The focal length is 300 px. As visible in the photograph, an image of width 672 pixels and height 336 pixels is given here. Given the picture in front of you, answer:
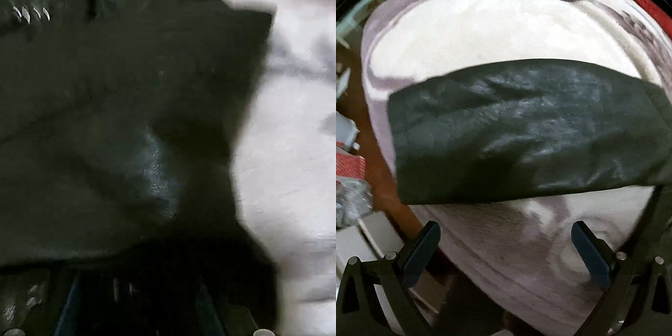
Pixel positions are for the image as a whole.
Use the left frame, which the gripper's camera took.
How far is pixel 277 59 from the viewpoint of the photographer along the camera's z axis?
200 millimetres

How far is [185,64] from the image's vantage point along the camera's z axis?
0.560ft

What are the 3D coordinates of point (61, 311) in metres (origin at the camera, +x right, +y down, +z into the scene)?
(-0.032, 0.044, 0.081)

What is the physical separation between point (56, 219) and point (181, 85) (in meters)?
0.101

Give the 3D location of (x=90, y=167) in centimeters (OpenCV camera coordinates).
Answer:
(-4.1, -0.1, 15.6)

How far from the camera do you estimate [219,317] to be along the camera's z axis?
82 mm

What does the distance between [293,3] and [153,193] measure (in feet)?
0.660

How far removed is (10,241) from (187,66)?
0.464ft

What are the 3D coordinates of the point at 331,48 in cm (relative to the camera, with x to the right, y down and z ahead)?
(13.1, -9.7, 20.2)

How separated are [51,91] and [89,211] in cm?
7.9

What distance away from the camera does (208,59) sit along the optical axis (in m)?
0.174

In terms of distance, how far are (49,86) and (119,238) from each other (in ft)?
0.338

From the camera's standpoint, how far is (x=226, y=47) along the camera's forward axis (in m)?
0.179

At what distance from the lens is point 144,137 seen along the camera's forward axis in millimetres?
157

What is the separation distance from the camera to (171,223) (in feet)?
0.490

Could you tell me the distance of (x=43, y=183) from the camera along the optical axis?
15.7cm

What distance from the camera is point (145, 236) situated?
0.482 feet

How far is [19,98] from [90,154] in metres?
0.067
